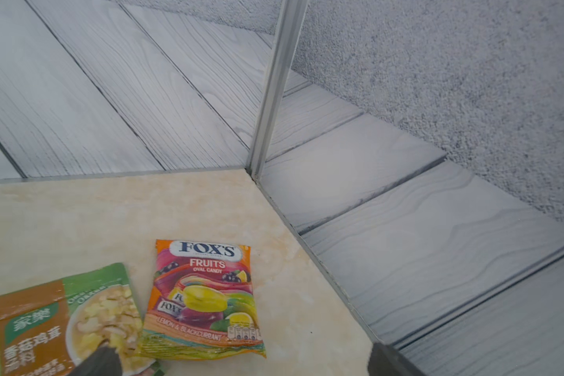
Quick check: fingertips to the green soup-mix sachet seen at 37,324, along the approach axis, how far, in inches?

4.3 in

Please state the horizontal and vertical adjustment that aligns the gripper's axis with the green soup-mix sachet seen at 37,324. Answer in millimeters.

199 mm to the left, then 123 mm down

